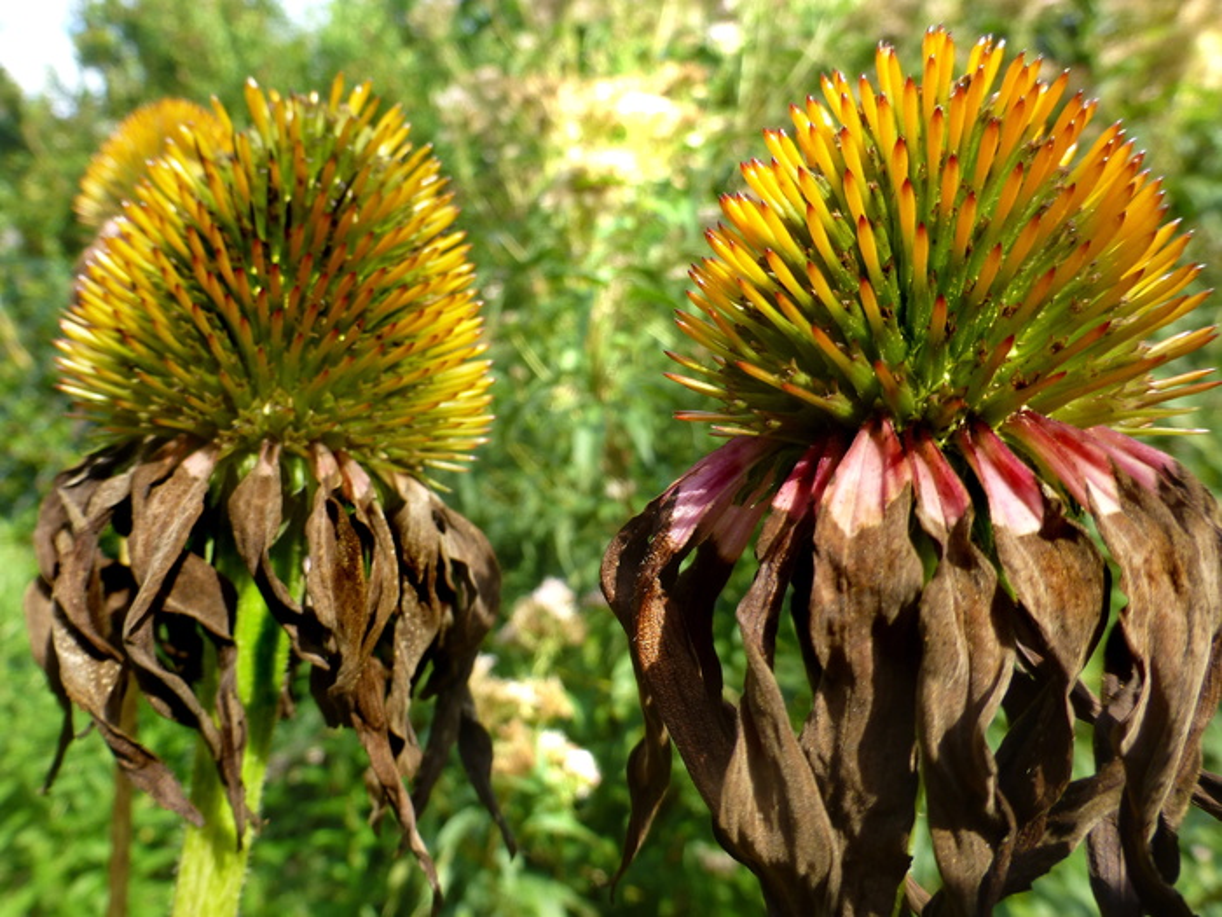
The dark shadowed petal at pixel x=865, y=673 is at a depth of one hundred ten millimetres.
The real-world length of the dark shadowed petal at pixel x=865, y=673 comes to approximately thirty-seven millimetres.
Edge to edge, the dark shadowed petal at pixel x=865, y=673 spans seven millimetres.
